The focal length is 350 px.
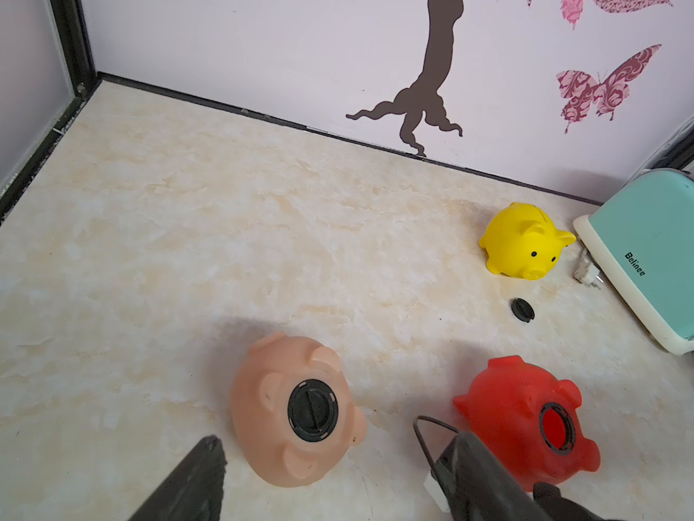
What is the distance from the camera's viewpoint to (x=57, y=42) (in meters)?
0.512

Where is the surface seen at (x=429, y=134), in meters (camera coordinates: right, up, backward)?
(0.172, 0.248, -0.751)

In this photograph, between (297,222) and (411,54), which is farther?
(411,54)

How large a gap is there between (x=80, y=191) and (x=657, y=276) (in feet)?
2.919

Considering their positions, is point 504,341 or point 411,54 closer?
point 504,341

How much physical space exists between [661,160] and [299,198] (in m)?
0.856

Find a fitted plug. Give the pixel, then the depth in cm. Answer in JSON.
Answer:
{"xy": [311, 409], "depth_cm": 28.6}

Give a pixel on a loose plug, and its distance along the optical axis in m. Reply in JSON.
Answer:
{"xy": [523, 309], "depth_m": 0.566}

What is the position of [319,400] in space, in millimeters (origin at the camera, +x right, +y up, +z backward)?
(-23, -108, -293)

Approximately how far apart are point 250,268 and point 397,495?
0.289 metres

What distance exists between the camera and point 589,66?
2.219ft

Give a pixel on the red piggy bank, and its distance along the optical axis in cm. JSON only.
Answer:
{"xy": [508, 407], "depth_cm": 35.7}

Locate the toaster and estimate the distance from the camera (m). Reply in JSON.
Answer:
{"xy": [678, 258], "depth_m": 0.595}

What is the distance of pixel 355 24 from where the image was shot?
583 mm

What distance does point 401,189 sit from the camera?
2.138ft

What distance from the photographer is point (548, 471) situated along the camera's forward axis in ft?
1.104

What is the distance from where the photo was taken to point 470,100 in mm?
704

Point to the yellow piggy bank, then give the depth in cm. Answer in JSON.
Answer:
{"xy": [521, 247], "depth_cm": 53.9}

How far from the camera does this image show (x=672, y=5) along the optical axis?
0.608m

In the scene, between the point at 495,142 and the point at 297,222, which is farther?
the point at 495,142

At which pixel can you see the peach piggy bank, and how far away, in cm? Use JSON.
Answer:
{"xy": [261, 389], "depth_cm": 26.5}

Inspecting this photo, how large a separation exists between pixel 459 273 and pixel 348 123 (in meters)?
0.354

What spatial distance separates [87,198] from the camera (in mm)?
431
